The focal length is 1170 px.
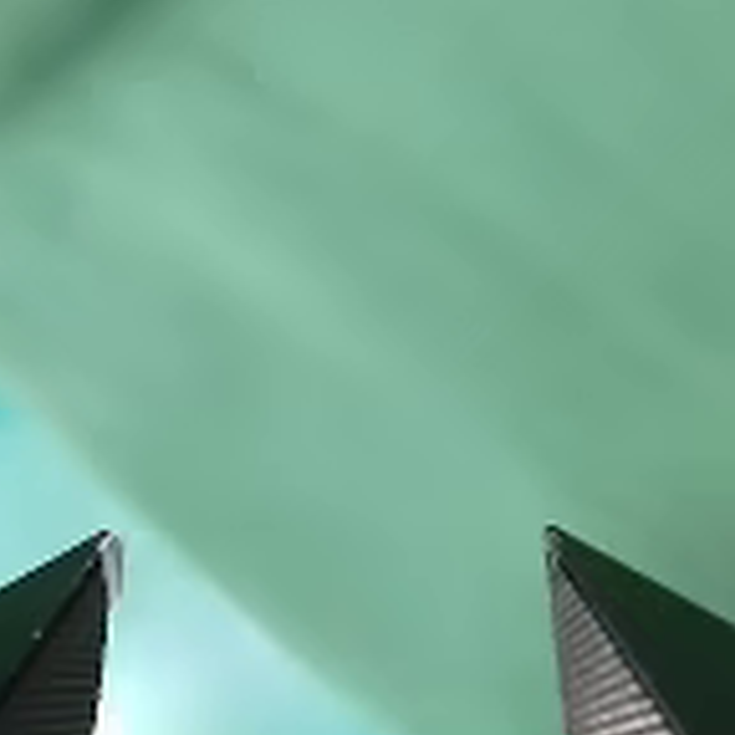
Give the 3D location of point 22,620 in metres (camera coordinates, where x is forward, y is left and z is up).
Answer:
(0.131, 0.039, -0.029)

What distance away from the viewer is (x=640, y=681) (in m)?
0.14

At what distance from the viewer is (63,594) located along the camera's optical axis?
0.14 meters

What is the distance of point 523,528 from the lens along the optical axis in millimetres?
296

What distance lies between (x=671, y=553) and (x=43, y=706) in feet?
0.61

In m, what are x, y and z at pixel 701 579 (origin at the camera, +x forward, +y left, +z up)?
(0.280, -0.077, -0.049)

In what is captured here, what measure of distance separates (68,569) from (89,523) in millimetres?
214

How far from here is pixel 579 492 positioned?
0.29m

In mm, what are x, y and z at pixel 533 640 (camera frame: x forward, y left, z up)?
(295, -41, -68)

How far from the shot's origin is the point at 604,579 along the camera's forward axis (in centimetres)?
15.3

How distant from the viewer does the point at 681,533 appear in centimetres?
28.0

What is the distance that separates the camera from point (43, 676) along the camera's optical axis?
131 millimetres

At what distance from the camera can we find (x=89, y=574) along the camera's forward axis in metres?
0.15

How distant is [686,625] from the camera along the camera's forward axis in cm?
13.8

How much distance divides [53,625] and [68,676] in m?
0.01
